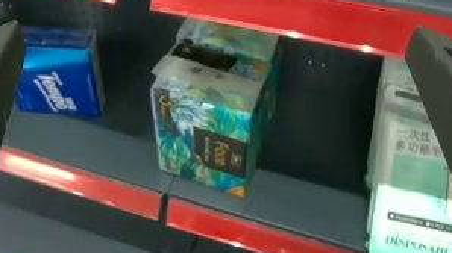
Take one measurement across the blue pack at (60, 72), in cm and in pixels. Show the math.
Actual size ≈ 15.7 cm
Opposite edges: (59, 113), (63, 28)
Size in the image = √((63 − 59)² + (113 − 28)²) = 85 px
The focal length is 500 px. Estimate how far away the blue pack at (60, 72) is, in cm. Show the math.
Distance from the camera = focal length × actual size / size in the image = 500 × 15.7 / 85 = 92.4 cm
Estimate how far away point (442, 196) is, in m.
0.665
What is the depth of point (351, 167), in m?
0.788
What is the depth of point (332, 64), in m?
0.871
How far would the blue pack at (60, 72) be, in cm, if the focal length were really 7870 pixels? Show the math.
Distance from the camera = focal length × actual size / size in the image = 7870 × 15.7 / 85 = 1453.6 cm
